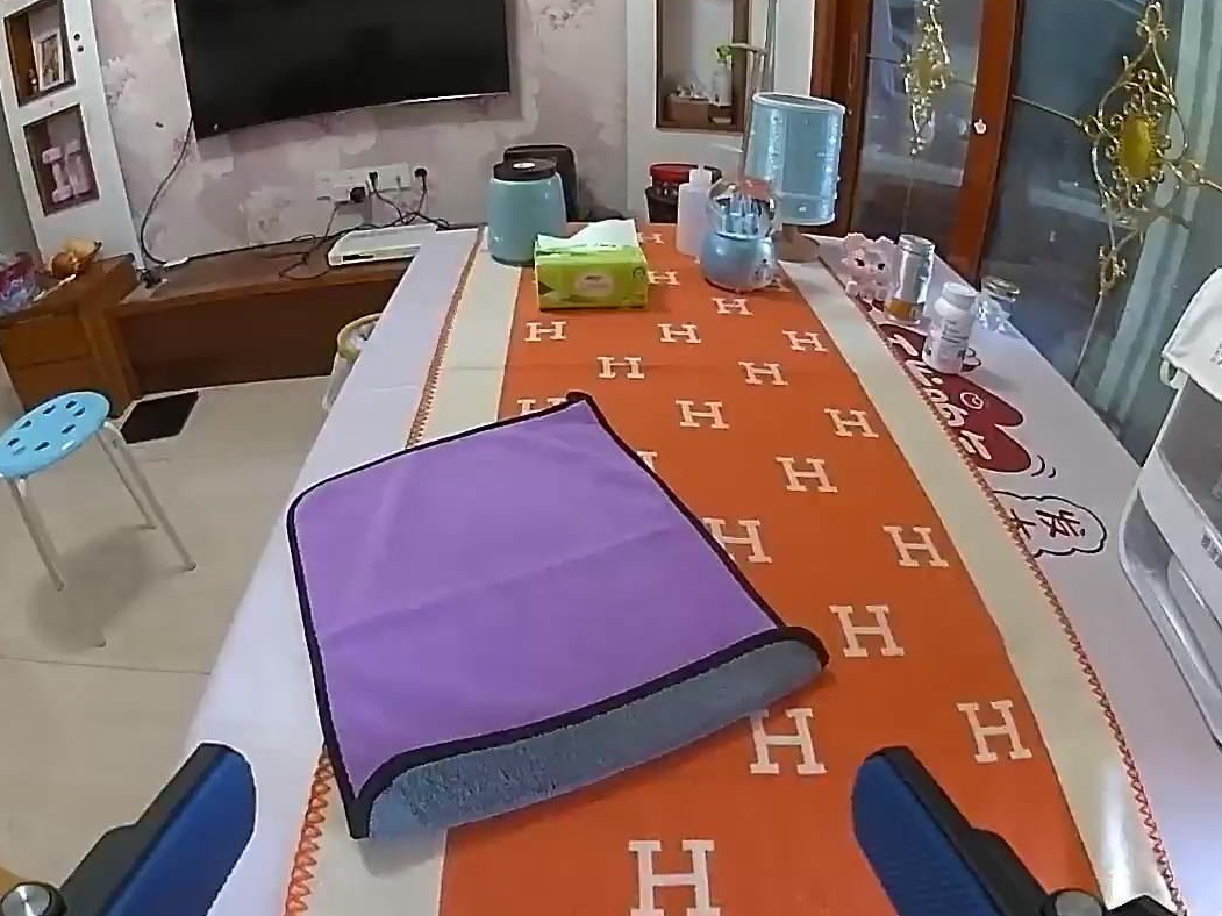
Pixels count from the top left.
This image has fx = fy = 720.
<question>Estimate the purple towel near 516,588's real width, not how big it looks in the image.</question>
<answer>About 11.8 inches.</answer>
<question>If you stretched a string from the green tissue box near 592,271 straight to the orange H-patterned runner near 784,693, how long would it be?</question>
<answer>About 22.8 inches.</answer>
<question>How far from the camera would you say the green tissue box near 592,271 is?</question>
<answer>About 31.6 inches.</answer>
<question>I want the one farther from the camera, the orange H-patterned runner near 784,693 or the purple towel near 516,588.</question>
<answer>The purple towel.</answer>
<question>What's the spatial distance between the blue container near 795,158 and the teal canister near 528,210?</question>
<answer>About 15.4 inches.</answer>
